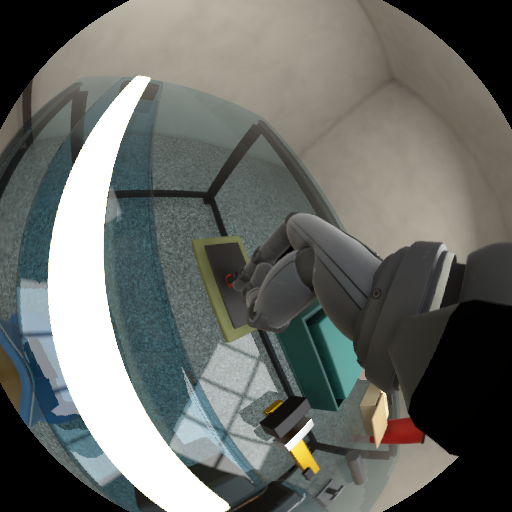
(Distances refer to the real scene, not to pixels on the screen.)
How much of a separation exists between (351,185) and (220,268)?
8.870 feet

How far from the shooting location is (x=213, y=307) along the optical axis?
182 millimetres

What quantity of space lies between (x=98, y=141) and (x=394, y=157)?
287.9cm

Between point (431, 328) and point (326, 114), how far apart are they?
307.8cm

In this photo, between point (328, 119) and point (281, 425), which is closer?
point (281, 425)

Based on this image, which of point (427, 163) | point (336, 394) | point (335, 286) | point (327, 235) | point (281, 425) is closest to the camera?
point (335, 286)

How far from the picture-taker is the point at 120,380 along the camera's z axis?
0.057 m

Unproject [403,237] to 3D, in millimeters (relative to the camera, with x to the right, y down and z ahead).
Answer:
(2009, -252, 1728)

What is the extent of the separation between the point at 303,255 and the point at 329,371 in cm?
18.5

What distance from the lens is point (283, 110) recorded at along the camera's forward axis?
1.695 meters

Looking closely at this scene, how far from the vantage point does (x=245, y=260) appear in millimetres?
235

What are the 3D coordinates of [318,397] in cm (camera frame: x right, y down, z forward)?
(8.7, 19.6, 17.1)

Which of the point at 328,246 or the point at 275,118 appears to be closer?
the point at 328,246

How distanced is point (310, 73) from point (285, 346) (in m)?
2.584

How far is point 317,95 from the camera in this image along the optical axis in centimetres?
150.5

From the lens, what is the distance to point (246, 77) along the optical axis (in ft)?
3.661

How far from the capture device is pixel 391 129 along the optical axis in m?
1.458

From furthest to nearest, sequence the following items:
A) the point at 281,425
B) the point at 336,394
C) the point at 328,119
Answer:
the point at 328,119, the point at 336,394, the point at 281,425

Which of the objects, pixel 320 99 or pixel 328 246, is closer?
pixel 328 246

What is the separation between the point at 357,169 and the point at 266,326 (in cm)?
281.4

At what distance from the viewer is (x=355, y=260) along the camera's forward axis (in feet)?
0.205

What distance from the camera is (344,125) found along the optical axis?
1.979 meters

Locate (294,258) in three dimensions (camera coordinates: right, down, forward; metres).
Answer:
(0.020, 0.001, 0.089)
